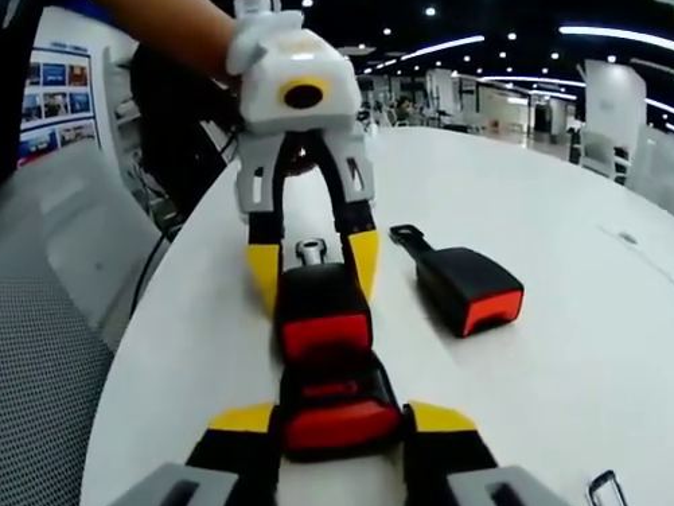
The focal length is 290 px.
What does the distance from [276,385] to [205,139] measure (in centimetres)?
108.9

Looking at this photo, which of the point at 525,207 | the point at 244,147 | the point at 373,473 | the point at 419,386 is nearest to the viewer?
the point at 373,473

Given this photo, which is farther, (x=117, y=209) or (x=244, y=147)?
(x=117, y=209)

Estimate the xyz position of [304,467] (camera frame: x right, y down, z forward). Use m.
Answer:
(-0.014, 0.091, 0.096)

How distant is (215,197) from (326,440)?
0.495m

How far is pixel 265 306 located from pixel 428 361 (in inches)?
4.67

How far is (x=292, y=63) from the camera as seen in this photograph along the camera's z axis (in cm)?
13.3

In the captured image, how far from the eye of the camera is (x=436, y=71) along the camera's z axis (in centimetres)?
496.3

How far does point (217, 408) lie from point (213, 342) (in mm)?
54

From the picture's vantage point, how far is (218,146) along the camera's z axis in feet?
3.286

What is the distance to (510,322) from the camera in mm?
154

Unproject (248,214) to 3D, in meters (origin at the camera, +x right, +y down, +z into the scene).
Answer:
(-0.059, -0.026, 0.184)

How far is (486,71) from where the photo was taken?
463.3 centimetres

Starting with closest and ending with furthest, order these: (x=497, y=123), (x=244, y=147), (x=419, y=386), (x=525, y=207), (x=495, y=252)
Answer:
(x=419, y=386), (x=244, y=147), (x=495, y=252), (x=525, y=207), (x=497, y=123)

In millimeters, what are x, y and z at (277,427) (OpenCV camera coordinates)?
(-22, 65, 91)

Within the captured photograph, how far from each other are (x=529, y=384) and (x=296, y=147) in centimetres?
22.1

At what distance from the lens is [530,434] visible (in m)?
0.092

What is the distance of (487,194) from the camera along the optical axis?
396mm

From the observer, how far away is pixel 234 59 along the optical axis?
13.9 centimetres

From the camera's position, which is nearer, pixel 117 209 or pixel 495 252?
pixel 495 252

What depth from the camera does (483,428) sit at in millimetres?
102

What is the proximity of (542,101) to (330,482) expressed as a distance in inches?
265.39

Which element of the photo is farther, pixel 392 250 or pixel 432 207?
pixel 432 207
